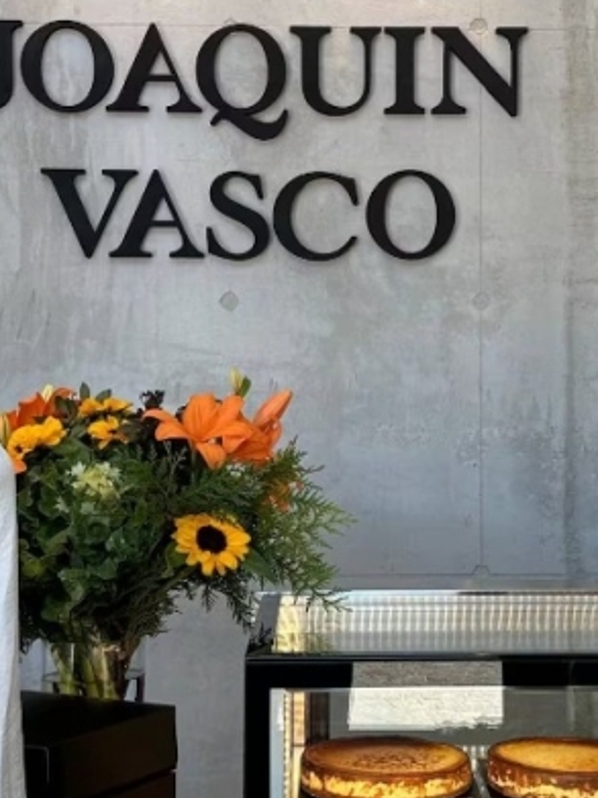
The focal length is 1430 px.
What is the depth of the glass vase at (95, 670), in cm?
233.2
